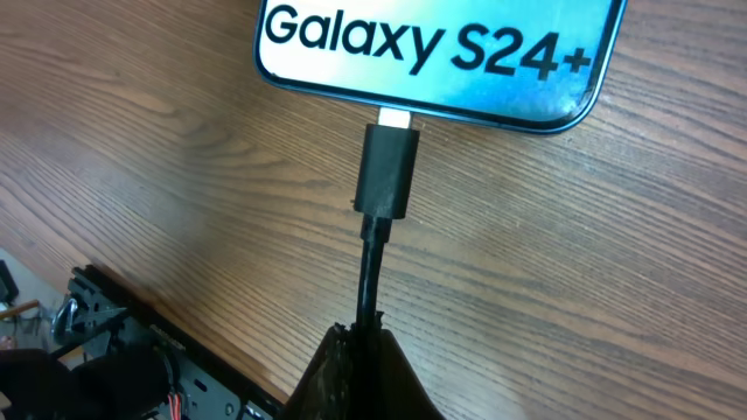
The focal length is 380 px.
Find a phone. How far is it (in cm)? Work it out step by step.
Location: (496, 63)
Edges: (257, 66), (607, 66)
Span in the image = 607 − 257 = 350 px
True span ≈ 7.2 cm
Distance = focal length × true span ÷ span in the image = 380 × 7.2 ÷ 350 = 7.8 cm
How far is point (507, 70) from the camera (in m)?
0.07
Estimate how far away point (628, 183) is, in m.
0.24
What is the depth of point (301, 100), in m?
0.32
